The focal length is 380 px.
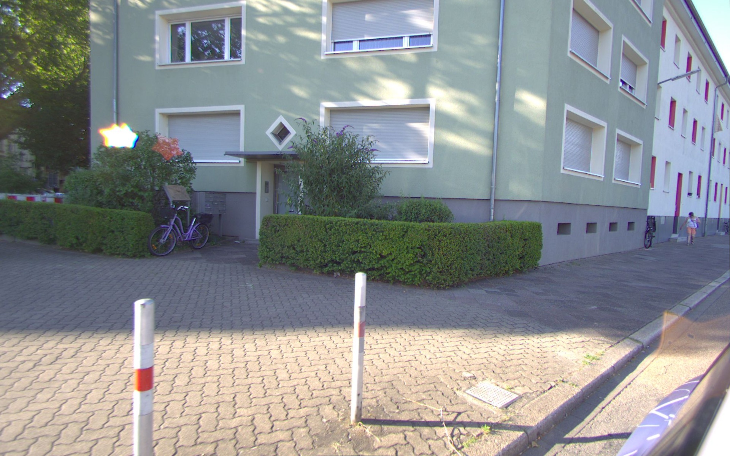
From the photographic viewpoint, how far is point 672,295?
6.77m

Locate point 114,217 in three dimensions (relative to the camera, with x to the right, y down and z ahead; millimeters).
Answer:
(-5192, -129, 7971)

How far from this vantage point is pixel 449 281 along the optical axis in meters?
6.48

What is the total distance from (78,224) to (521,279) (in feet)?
31.4

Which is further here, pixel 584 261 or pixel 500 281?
pixel 584 261

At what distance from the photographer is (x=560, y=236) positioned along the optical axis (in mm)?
10021

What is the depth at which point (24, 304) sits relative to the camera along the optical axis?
4.58 m

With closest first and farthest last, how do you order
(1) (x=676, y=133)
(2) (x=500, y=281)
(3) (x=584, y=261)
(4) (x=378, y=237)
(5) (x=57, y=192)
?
(4) (x=378, y=237) < (2) (x=500, y=281) < (3) (x=584, y=261) < (5) (x=57, y=192) < (1) (x=676, y=133)

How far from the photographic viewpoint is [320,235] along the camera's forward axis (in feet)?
22.4

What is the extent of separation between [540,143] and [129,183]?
970cm

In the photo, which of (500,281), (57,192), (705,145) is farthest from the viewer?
(705,145)

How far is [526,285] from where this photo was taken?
23.3 feet

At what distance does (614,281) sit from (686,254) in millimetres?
8100

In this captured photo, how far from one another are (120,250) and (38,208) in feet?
8.77

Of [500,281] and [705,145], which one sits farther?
[705,145]

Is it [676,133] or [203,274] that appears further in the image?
[676,133]

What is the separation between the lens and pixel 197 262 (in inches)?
305

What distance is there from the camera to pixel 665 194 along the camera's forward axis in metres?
17.8

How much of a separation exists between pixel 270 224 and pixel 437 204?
3.44 meters

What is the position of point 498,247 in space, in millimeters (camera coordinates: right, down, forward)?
(2752, 459, 7524)

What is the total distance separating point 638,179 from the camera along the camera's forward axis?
13801mm

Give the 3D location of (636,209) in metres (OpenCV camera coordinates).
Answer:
(10.37, -0.50, 14.16)

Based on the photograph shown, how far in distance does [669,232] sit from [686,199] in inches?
146
